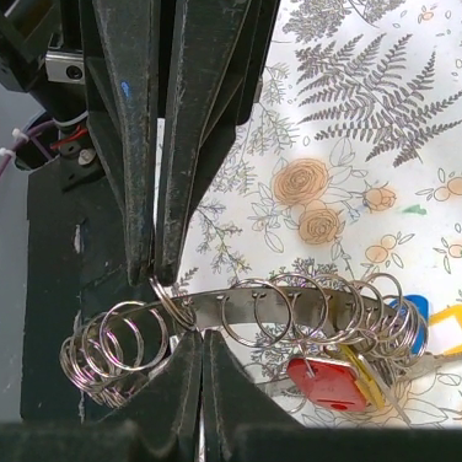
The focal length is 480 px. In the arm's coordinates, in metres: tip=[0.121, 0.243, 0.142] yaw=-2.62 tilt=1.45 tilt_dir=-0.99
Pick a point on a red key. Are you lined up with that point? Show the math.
Red key: at (332, 387)
Going straight down, the gripper lands at: (314, 438)
Error right in the image ≈ 0.019 m
Error up in the image ≈ 0.013 m
Image right, in the arm's axes = (cos(yaw), sin(yaw)) = (cos(-2.62), sin(-2.62)) = (-0.867, -0.498)
Image up, in the arm's axes = (-sin(yaw), cos(yaw)) = (0.498, -0.867)
Move = error right · image right + error up · image up = 0.019 · (-0.867, -0.498) + 0.013 · (0.498, -0.867) = (-0.010, -0.021) m
Goal = tip + move = (0.121, 0.243) + (-0.010, -0.021) = (0.111, 0.222) m
Distance to move = √((-0.010)² + (-0.021)²) = 0.023 m
Lined up (within 0.02 m)? 0.023 ≥ 0.02, so no
